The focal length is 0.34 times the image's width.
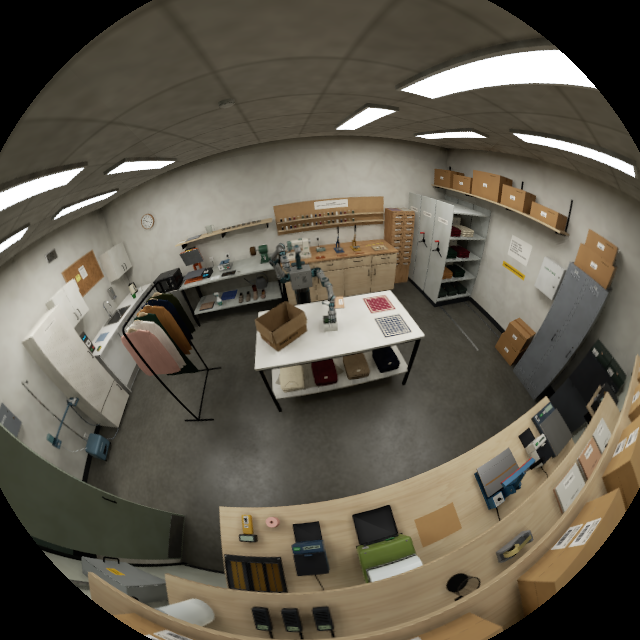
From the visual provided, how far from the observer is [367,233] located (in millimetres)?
3893

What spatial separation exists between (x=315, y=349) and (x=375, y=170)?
3305mm

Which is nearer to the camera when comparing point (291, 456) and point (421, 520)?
point (421, 520)

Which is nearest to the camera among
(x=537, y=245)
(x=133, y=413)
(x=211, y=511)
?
(x=211, y=511)

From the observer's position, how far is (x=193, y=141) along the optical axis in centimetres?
144.3

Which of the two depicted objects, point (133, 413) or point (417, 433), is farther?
point (133, 413)

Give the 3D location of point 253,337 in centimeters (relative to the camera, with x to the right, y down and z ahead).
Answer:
(-107.3, 28.2, 339.7)

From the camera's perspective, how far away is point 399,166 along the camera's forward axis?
122.24 inches

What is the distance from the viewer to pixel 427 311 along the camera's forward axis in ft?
11.572

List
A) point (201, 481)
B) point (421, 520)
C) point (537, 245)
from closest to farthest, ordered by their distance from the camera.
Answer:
point (421, 520), point (201, 481), point (537, 245)

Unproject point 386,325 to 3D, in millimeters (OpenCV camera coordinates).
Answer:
(656, 54, 2081)

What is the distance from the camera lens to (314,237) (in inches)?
149.26

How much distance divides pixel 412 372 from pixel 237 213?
3685 mm

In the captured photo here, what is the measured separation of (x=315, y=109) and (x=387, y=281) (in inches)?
121.84

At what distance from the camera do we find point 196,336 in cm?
353.2

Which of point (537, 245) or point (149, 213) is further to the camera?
point (149, 213)

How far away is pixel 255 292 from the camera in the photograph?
3.737 meters

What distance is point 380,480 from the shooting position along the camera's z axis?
1638 millimetres

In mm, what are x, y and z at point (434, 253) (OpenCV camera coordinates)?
(1945, -1130, 3231)

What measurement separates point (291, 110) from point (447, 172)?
306.3 centimetres

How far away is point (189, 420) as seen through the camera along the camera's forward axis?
2221mm

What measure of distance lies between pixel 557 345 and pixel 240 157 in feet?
17.034

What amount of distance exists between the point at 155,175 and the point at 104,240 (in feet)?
5.681
